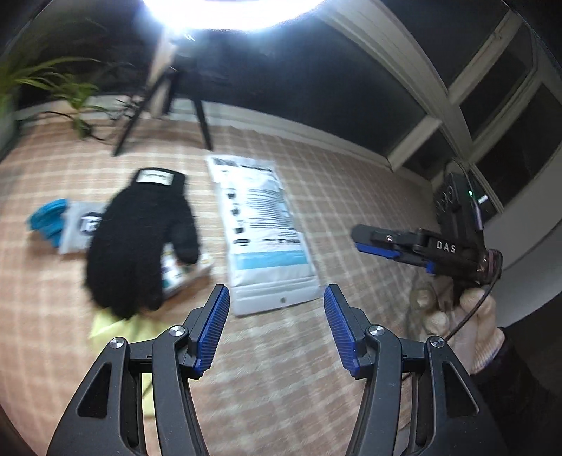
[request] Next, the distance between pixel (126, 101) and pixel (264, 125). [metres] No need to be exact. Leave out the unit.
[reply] 0.33
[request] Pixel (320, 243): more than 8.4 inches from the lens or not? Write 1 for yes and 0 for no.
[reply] 1
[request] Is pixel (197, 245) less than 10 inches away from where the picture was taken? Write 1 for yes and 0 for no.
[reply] 1
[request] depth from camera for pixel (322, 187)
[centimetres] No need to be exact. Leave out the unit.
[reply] 44
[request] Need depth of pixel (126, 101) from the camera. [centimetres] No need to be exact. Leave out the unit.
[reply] 30
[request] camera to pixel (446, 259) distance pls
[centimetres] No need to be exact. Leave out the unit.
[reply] 13
